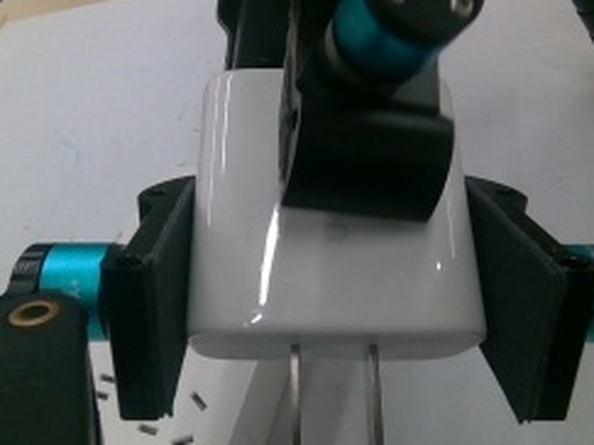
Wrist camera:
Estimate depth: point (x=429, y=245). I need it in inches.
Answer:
Roughly 3.5 in
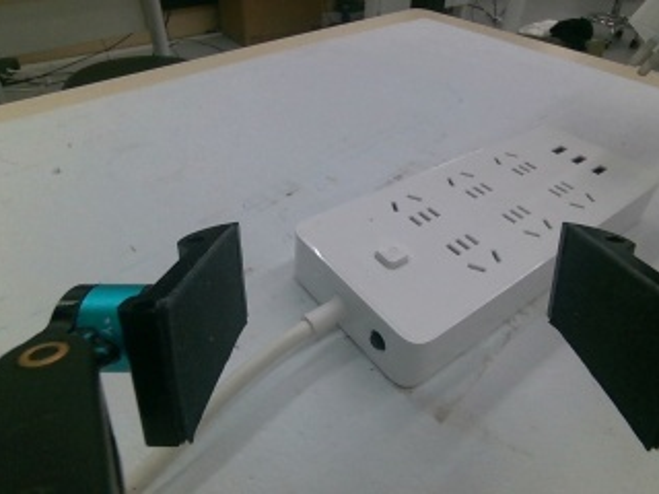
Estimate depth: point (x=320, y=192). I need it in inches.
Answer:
Roughly 11.2 in
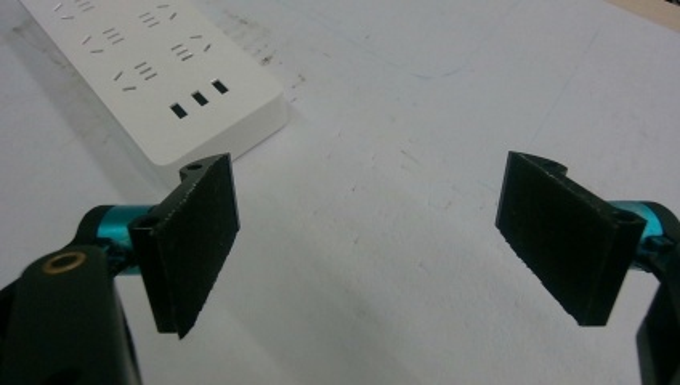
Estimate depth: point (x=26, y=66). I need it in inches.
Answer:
Roughly 9.8 in
